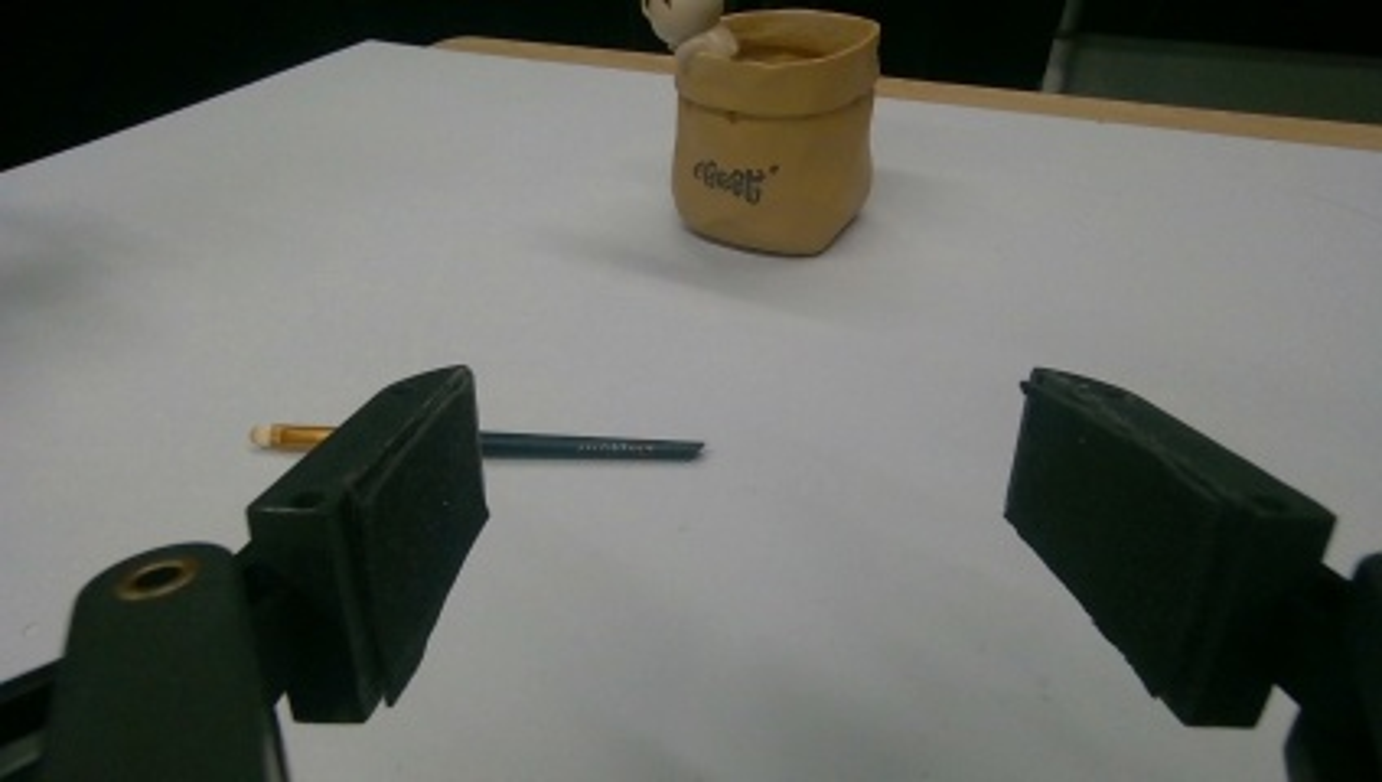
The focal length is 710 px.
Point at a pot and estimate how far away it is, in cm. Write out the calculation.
Pixel: (774, 128)
Opposite edges: (680, 127), (869, 135)
Span in the image = sqrt((869 - 680)**2 + (135 - 127)**2) = 189 px
Actual span ~ 7.3 cm
Distance from the camera = focal length * actual span / span in the image = 710 * 7.3 / 189 = 27.4 cm
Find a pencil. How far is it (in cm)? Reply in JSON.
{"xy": [588, 444], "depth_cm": 21.4}
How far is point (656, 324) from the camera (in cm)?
26.7
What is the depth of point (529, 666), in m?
0.166
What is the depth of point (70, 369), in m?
0.280
